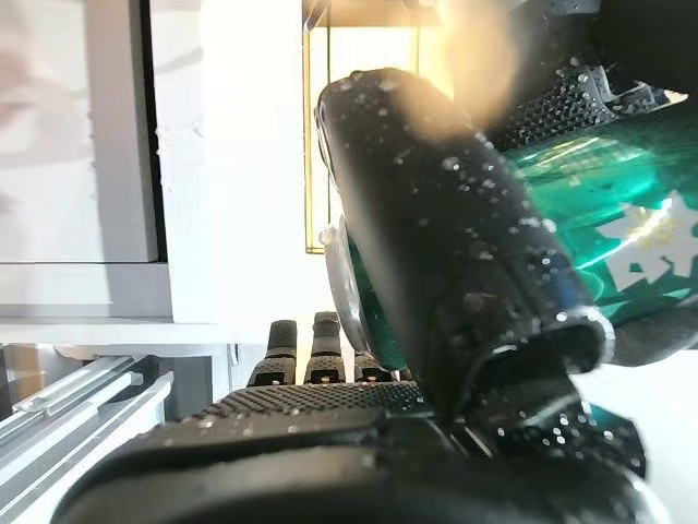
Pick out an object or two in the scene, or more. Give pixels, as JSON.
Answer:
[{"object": "can", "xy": [621, 207]}]

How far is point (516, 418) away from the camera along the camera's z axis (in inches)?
1.77

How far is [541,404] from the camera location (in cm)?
4.5

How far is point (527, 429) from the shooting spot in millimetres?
45

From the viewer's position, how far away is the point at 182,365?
1.281 ft
